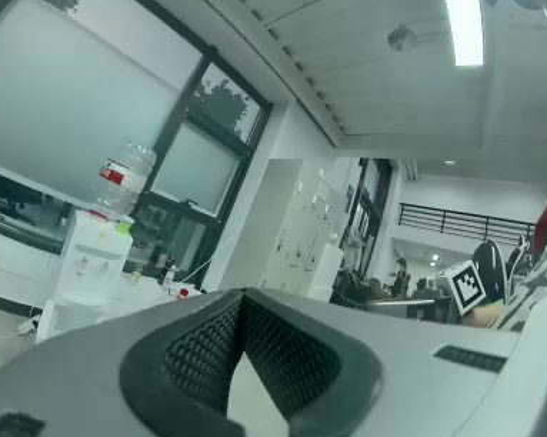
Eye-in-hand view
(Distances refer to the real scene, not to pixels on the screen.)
The straight-line distance between pixel (204, 46) and pixel (293, 119) is 1.21 m.
Looking through the camera, pixel (247, 209) is about 2.05 m away.
Of pixel (410, 242) and pixel (196, 207), the more distant from the viewpoint is pixel (410, 242).
For pixel (273, 33) versus pixel (293, 119), closer to the camera is pixel (273, 33).
Measured from the camera, pixel (204, 46) is 1.57 m away.
In camera coordinates, pixel (69, 123) has a depth of 1.02 m.
